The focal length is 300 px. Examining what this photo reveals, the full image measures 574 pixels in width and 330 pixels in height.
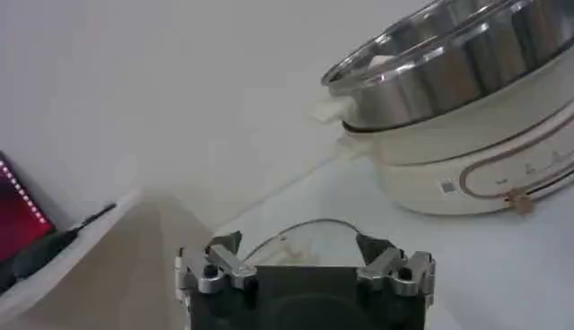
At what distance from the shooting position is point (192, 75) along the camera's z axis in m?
0.676

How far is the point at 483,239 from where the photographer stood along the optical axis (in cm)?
32.5

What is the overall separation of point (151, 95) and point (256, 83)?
0.803 feet

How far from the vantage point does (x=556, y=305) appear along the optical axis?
0.239m

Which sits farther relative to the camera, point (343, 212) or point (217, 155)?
point (217, 155)

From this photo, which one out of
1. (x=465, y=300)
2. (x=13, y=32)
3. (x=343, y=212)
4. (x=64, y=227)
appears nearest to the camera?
(x=465, y=300)

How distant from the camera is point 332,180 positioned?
660 mm

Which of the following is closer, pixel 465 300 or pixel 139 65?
pixel 465 300

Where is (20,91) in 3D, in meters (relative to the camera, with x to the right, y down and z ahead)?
(-0.608, -0.167, 0.674)

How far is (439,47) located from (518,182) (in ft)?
0.567

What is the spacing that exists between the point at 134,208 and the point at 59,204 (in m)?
0.188

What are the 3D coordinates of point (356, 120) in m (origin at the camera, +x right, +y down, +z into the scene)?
(0.089, -0.056, 0.378)

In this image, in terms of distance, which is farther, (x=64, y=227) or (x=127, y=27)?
(x=64, y=227)

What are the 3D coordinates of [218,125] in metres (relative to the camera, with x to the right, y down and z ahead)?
(-0.162, -0.095, 0.712)

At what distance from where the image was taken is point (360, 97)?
1.114 feet

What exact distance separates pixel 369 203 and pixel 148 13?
602mm

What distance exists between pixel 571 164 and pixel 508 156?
69 millimetres

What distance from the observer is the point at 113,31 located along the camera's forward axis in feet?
2.106

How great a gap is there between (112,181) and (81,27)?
356 millimetres

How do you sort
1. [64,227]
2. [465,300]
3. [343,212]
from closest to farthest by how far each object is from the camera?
1. [465,300]
2. [343,212]
3. [64,227]

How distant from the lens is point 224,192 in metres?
0.763

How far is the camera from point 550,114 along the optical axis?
11.27 inches

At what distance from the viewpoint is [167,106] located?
0.694 meters
